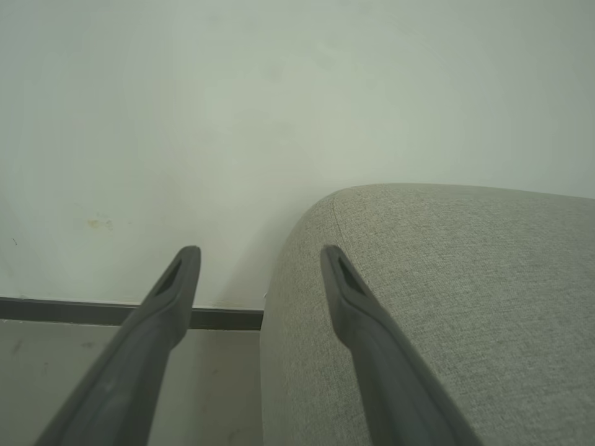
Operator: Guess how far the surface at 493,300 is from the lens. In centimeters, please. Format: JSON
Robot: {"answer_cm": 16.3}
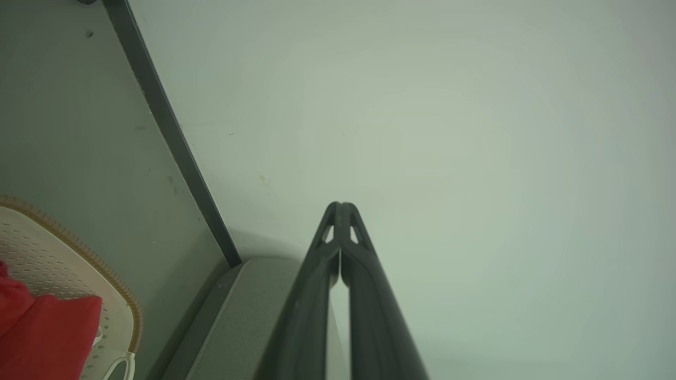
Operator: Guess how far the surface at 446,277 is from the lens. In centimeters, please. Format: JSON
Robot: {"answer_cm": 75.2}
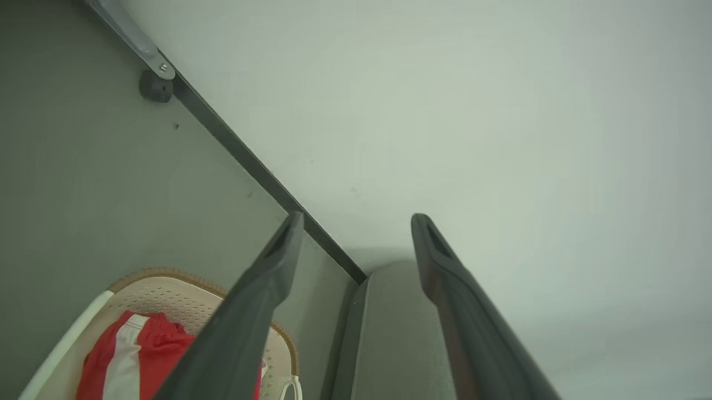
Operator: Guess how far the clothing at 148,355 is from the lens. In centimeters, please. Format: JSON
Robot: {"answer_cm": 33.5}
